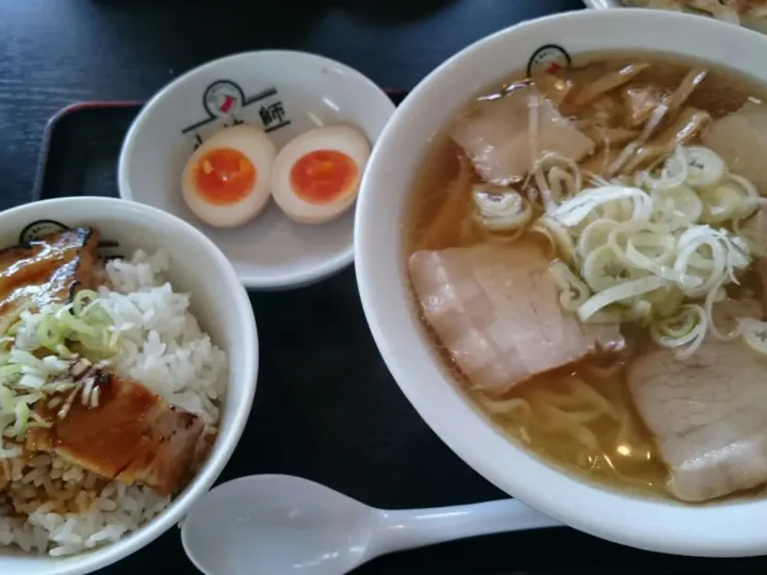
Straight-line distance, the grilled pork slice on rice seen at (123,432) to the chashu pork slice seen at (501,313): 147 mm.
The white ceramic dish seen at (257,107) lies at roughly 556 mm from the camera.
The distance from the camera to the chashu pork slice seen at (501,313) is 424 mm.
The picture puts the halved soft-boiled egg seen at (229,176) at a depth of 535 mm.
The camera sees the grilled pork slice on rice seen at (123,432) at a depth of 402 mm.
